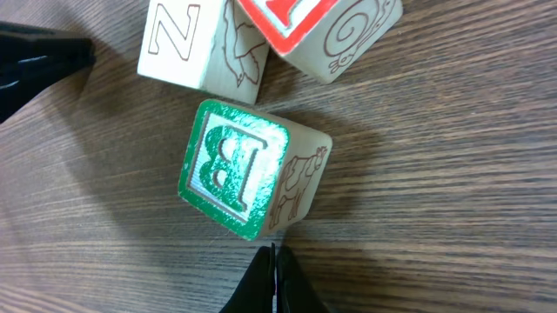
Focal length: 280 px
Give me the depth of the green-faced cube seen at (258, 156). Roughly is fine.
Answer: The green-faced cube seen at (258, 156) sits about 3 in away.
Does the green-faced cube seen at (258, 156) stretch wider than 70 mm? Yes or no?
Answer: No
